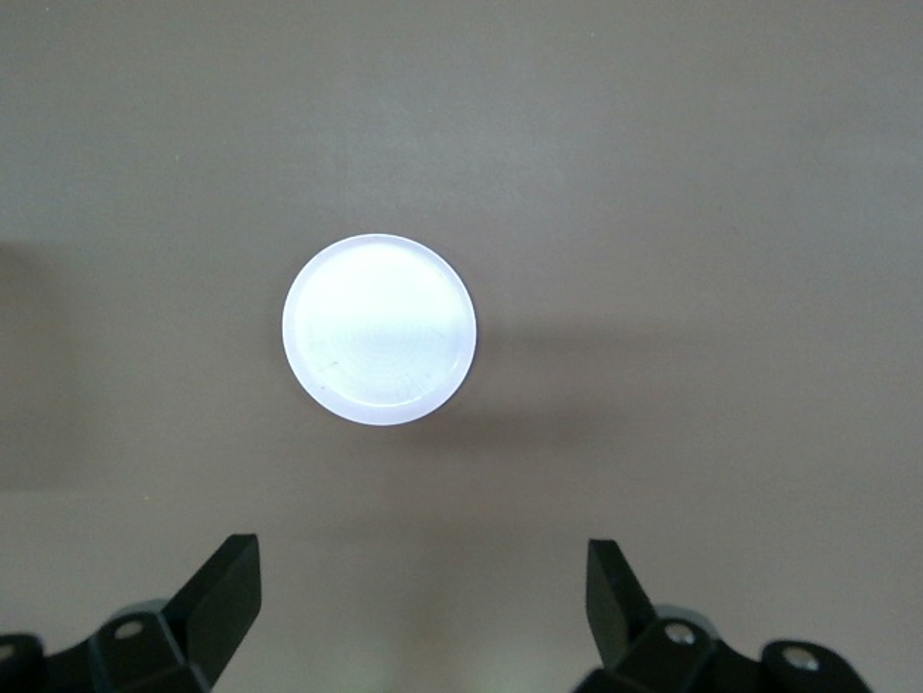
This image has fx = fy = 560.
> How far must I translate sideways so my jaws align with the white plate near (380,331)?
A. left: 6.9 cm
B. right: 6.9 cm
A
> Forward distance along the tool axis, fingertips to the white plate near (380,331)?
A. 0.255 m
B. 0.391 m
B
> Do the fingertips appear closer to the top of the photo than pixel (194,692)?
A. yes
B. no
A
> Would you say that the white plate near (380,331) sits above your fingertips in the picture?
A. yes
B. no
A
